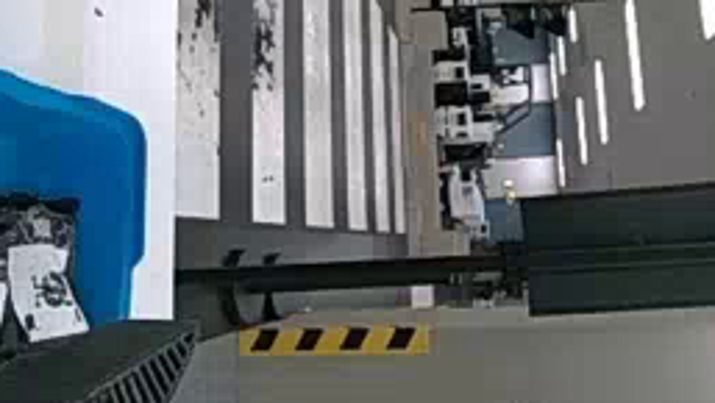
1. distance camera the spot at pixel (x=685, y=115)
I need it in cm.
approx. 485.1 centimeters
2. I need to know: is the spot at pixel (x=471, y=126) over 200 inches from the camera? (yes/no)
yes
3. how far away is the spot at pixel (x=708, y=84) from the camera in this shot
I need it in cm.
approx. 430.0 centimeters
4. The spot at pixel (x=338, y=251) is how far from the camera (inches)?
approx. 161.8 inches
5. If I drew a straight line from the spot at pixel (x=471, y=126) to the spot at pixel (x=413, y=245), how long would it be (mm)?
approx. 3181 millimeters
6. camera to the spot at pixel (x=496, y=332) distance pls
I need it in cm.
approx. 233.8 centimeters
